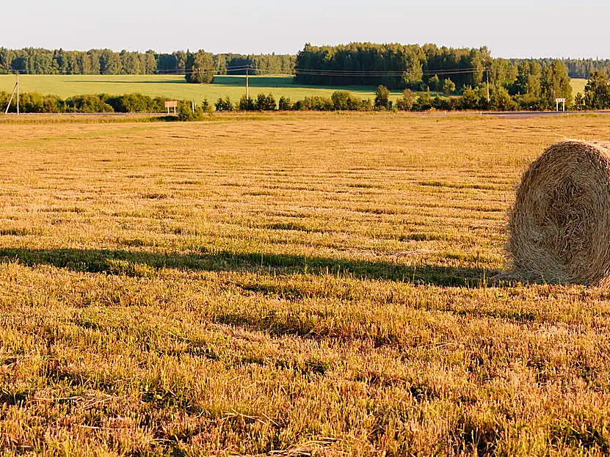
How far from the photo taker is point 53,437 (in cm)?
543

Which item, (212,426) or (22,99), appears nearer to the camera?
(212,426)

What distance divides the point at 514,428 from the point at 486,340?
201 cm

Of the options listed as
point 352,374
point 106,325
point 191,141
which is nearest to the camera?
point 352,374

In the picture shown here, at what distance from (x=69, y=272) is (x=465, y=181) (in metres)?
12.7

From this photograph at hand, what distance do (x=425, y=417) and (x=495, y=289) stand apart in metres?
3.90

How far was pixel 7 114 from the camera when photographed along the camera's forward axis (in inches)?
2485

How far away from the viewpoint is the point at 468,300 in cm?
876

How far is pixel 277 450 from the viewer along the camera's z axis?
521cm

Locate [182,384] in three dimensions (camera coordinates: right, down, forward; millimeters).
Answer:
(-898, 1141, 6319)

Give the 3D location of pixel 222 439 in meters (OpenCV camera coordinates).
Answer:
(-0.52, 1.32, 5.40)

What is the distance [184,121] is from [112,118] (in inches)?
206

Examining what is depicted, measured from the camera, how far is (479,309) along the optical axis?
8.40 m

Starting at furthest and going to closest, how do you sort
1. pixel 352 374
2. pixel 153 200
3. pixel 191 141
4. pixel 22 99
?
pixel 22 99
pixel 191 141
pixel 153 200
pixel 352 374

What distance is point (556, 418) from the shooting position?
557 cm

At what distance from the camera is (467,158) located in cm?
2805

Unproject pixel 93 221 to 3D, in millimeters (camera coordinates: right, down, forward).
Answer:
(-3545, -126, 14395)

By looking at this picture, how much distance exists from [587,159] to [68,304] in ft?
19.1

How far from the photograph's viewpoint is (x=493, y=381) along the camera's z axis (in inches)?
248

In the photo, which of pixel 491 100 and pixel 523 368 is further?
pixel 491 100

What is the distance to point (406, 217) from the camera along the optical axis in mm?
14523

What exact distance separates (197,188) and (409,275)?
1033 cm
